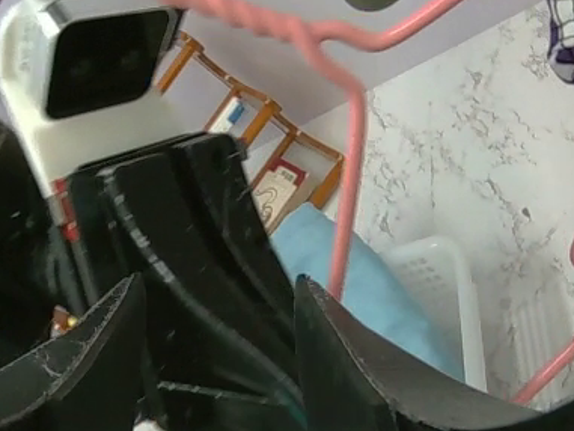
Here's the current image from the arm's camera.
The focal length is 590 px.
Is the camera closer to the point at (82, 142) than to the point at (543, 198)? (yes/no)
Yes

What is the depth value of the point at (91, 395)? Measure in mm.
87 millimetres

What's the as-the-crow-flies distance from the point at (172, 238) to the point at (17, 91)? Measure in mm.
71 millimetres

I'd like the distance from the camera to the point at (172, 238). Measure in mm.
180 millimetres

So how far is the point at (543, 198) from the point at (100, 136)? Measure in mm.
577 millimetres

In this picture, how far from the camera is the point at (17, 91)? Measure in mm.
183 millimetres

